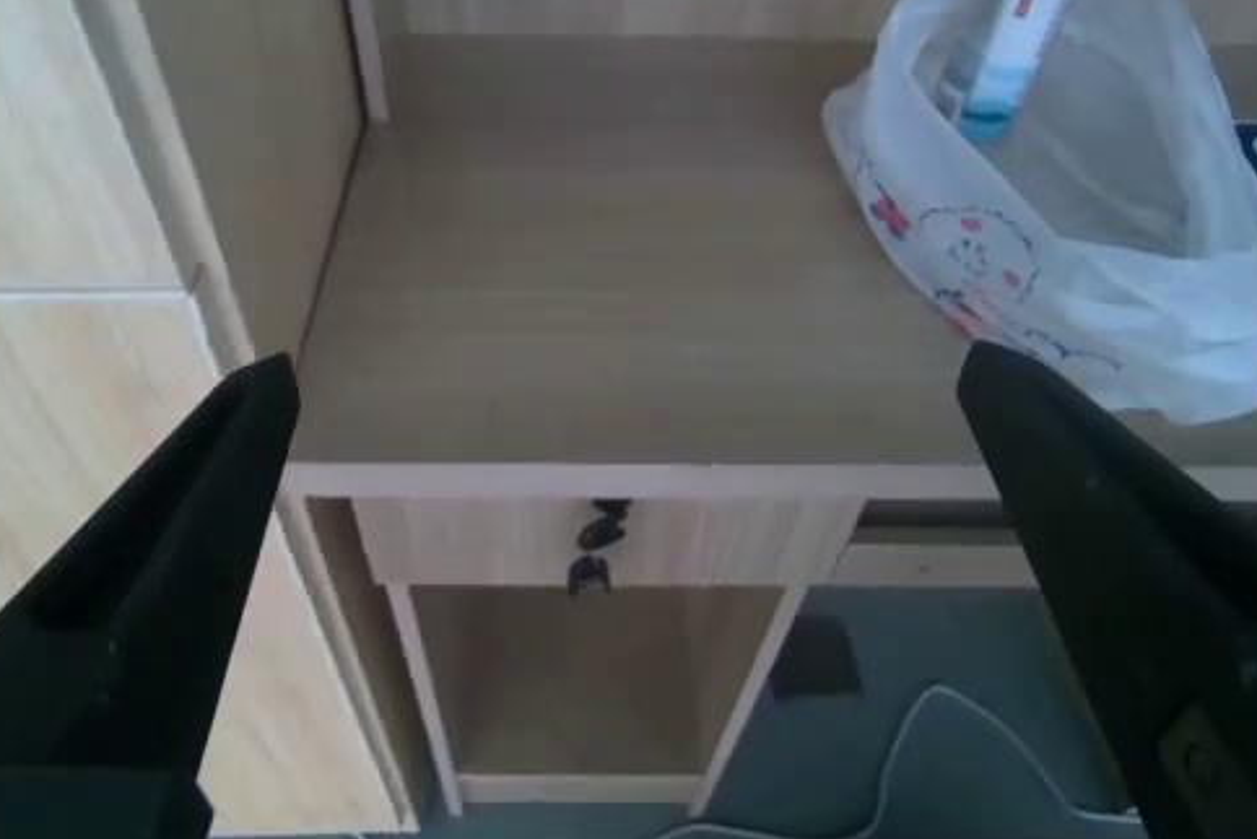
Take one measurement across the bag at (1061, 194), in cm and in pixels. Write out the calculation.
True size: about 21.5 cm
Edge pixels: (909, 279), (1227, 103)
Size in the image = sqrt((1227 - 909)^2 + (279 - 103)^2) = 363 px
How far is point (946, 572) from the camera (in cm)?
54.0
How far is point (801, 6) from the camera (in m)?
0.70
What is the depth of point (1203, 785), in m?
0.08
